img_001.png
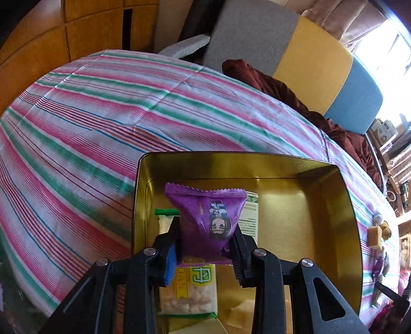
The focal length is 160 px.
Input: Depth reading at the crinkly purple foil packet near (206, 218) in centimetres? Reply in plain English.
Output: It's about 8.8cm away.
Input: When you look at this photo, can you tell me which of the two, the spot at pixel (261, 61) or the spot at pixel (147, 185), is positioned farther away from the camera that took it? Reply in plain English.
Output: The spot at pixel (261, 61) is further.
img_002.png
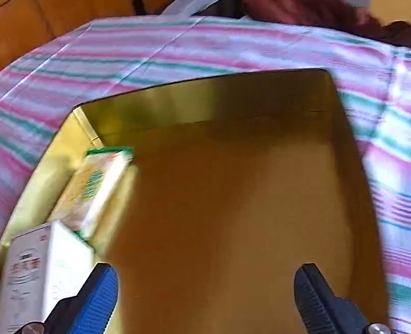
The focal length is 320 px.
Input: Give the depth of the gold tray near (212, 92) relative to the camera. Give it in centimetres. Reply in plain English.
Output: Close to 30.2cm.
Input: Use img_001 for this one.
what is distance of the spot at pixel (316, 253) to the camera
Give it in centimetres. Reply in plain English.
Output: I'd estimate 16.2cm.
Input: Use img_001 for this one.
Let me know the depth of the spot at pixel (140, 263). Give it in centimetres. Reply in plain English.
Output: I'd estimate 6.2cm.
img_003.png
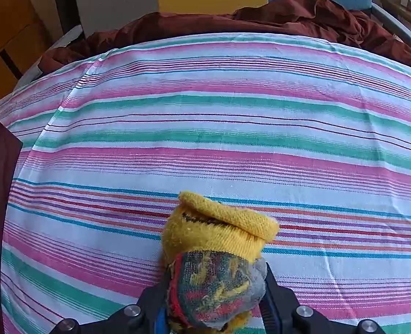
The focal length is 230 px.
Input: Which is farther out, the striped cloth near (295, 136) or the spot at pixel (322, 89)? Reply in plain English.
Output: The spot at pixel (322, 89) sits farther back.
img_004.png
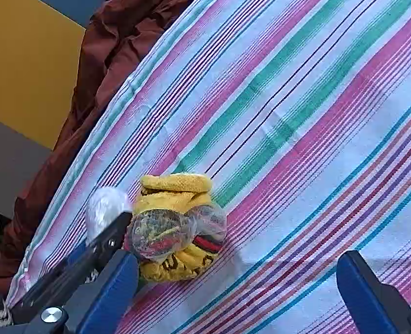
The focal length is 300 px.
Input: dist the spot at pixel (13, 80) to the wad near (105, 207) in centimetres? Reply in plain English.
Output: Looks like 74.8cm.
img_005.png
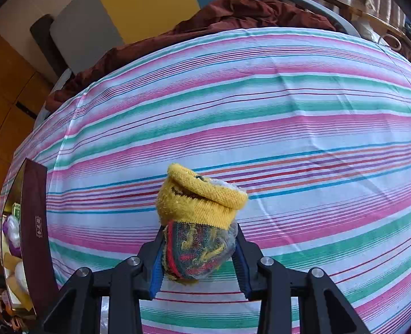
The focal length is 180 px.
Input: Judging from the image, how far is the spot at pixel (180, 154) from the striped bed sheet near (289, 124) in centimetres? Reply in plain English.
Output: I get 10.7cm.
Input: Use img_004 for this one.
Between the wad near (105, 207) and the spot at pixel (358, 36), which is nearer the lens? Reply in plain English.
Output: Looks like the spot at pixel (358, 36).
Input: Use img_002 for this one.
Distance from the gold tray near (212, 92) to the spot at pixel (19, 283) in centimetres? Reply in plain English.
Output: Around 23.9cm, point to point.
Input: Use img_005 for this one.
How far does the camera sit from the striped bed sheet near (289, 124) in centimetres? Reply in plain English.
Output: About 14.8cm.
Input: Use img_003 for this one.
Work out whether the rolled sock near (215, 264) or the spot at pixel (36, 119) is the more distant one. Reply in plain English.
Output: The spot at pixel (36, 119) lies farther out.
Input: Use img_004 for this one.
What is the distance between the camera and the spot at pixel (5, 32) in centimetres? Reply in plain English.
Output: I'd estimate 63.6cm.
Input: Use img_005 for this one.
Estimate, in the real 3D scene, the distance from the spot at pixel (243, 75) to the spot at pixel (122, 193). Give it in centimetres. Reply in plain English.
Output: Approximately 19.0cm.
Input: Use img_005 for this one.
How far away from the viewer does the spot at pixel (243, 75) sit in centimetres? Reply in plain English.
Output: Looks like 18.7cm.
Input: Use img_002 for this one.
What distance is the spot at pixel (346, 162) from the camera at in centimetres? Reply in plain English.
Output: Somewhere near 22.7cm.
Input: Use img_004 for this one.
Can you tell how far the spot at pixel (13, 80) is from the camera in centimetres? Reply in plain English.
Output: The spot at pixel (13, 80) sits about 71.8cm away.
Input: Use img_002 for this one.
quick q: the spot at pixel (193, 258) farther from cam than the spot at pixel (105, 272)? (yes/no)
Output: Yes.
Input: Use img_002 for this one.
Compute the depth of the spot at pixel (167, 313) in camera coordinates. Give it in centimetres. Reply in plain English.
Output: 20.2cm or so.
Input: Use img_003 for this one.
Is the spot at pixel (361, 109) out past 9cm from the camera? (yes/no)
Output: Yes.
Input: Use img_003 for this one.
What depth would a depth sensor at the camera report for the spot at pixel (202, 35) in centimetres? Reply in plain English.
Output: About 29.0cm.
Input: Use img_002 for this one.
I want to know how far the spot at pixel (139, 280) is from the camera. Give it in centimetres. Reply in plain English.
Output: It's 22.5cm away.
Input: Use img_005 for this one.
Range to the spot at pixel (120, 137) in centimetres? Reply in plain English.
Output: 19.5cm.
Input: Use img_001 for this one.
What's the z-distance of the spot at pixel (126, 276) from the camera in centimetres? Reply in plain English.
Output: 5.9cm or so.
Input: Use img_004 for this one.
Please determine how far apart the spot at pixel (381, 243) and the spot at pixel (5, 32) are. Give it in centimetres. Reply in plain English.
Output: Roughly 91.6cm.
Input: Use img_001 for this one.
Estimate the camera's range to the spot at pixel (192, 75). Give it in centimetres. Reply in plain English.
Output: Its depth is about 31.1cm.
